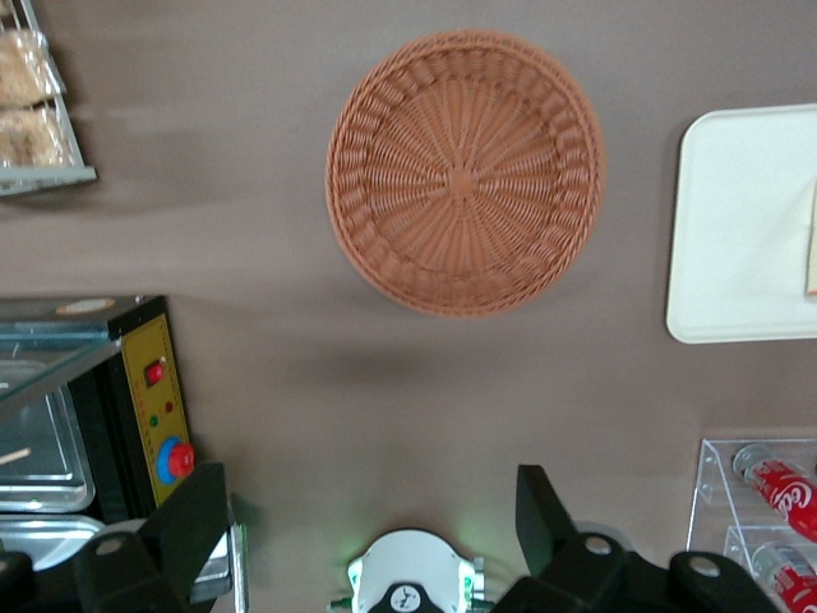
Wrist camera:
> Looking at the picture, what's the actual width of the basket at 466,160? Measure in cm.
28.8 centimeters
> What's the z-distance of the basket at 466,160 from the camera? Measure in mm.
556 millimeters
